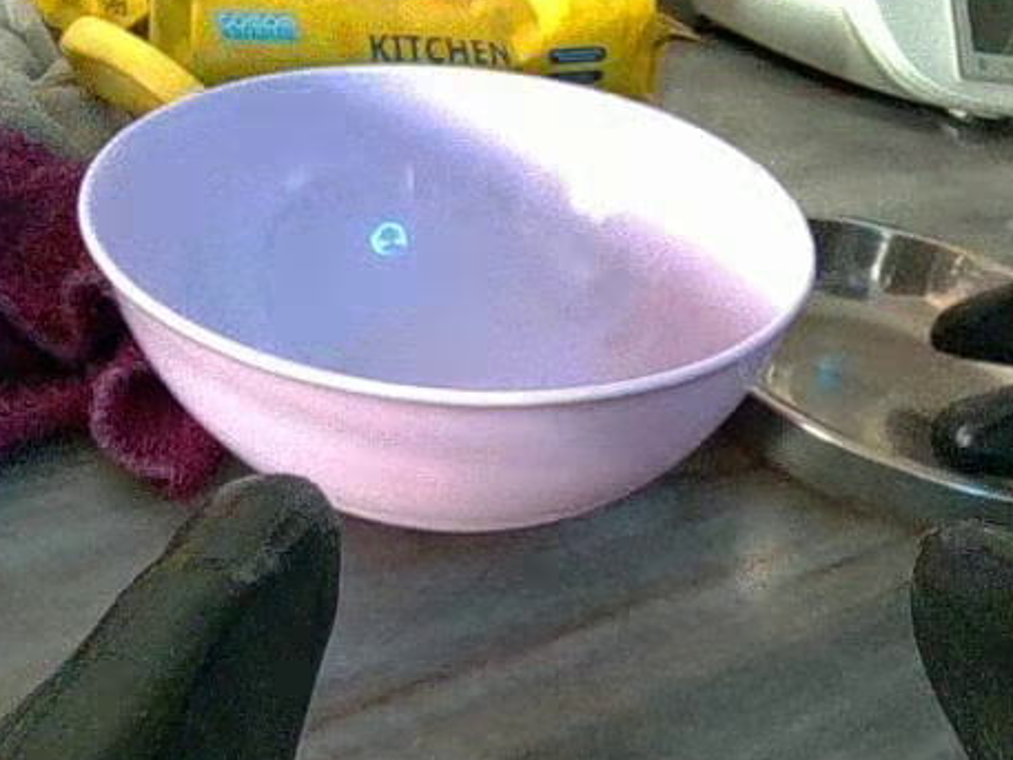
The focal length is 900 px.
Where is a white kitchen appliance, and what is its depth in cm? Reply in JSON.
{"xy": [989, 34], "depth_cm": 57.6}
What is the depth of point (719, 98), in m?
0.54
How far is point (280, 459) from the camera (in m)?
0.17
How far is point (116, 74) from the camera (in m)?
0.24
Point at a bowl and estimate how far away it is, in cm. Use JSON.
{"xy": [457, 295], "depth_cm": 25.3}
